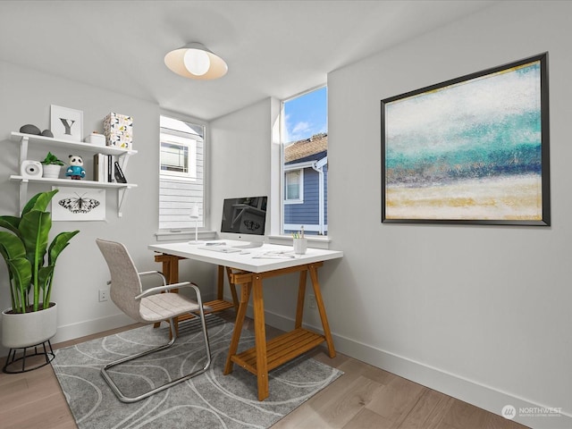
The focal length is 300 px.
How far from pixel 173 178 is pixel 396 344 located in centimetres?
283

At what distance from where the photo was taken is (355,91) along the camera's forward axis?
2.28 meters

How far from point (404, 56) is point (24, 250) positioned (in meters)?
2.92

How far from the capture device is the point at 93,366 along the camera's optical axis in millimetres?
2084

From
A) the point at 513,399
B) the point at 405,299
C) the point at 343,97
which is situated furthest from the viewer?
the point at 343,97

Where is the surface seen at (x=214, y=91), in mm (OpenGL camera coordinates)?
(-690, 1179, -2840)

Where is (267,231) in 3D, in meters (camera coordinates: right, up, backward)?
(-0.19, -0.17, -3.05)

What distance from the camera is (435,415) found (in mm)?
1606

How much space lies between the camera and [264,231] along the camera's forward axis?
247 cm

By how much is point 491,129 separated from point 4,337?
3.34m

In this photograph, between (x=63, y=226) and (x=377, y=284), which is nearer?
(x=377, y=284)

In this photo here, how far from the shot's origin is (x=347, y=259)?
2.33 meters

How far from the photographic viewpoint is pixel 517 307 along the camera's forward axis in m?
1.59

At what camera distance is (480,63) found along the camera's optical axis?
170 cm

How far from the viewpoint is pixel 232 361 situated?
2006mm

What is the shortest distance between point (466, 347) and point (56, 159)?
127 inches

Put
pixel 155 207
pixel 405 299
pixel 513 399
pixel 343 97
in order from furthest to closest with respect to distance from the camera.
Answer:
pixel 155 207 > pixel 343 97 > pixel 405 299 > pixel 513 399

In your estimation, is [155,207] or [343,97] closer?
[343,97]

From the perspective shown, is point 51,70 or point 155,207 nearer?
point 51,70

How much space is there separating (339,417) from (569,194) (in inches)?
63.8

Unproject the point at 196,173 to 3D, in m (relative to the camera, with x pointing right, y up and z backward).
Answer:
(-1.11, 0.50, -3.66)

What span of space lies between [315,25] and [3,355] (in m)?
3.26

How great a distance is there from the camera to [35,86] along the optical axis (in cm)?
242
